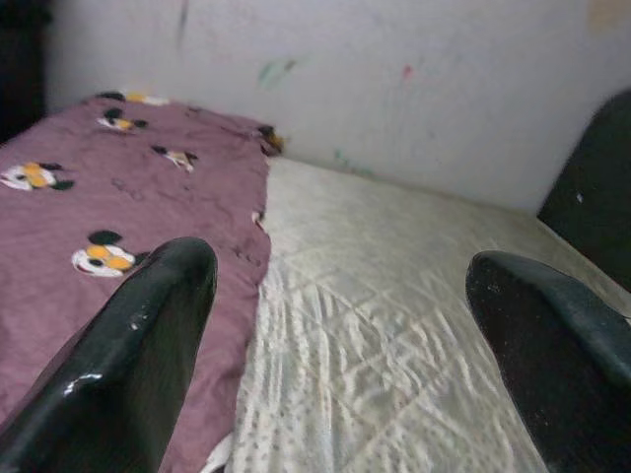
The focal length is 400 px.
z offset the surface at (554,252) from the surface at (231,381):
0.787 metres
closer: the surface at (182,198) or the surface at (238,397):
The surface at (238,397)
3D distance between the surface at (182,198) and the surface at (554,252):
1.141 metres
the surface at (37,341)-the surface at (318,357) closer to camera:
The surface at (37,341)
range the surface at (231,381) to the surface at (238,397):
0.028 metres
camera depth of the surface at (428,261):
0.992 metres
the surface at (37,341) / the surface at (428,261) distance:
0.796 metres
